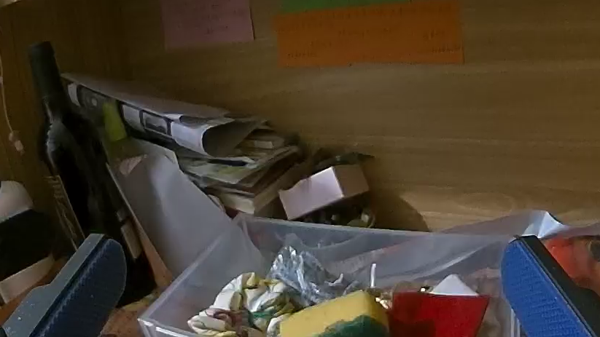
Do you know how wide the paper @ (x=398, y=33) is, in cm? A rough figure will do. Answer: 6 centimeters
